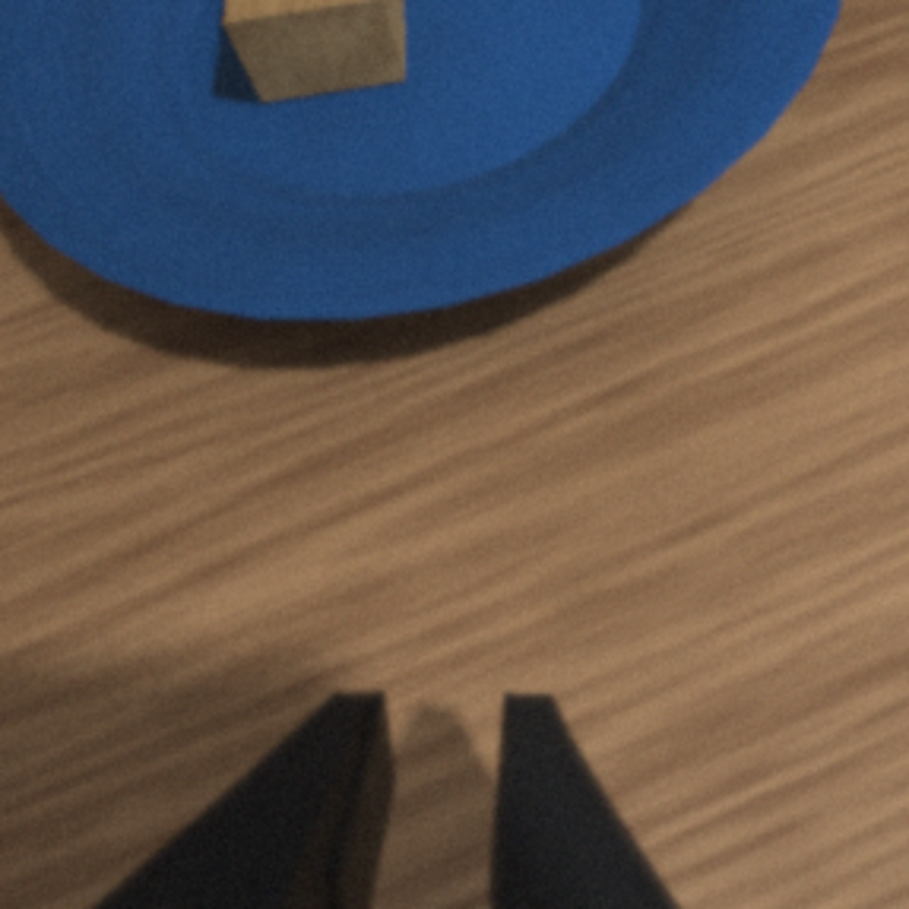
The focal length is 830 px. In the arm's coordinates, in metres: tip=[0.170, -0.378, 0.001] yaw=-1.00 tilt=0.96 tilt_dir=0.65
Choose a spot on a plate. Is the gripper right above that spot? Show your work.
Plate: pixel (540, 17)
Where the gripper would land, going straight down: (481, 760)
Gap right in the picture ≈ 0.006 m
Gap up in the picture ≈ 0.124 m
Picture right, in the arm's axes = (cos(yaw), sin(yaw)) = (cos(-1.00), sin(-1.00)) = (0.540, -0.841)
Picture up, in the arm's axes = (-sin(yaw), cos(yaw)) = (0.841, 0.540)
Move = gap right · picture right + gap up · picture up = 0.006 · (0.540, -0.841) + 0.124 · (0.841, 0.540) = (0.108, 0.062) m
Goal = tip + move = (0.170, -0.378) + (0.108, 0.062) = (0.278, -0.316) m
Distance to move = √(0.108² + 0.062²) = 0.125 m
Lined up (within 0.02 m)? 0.125 ≥ 0.02, so no
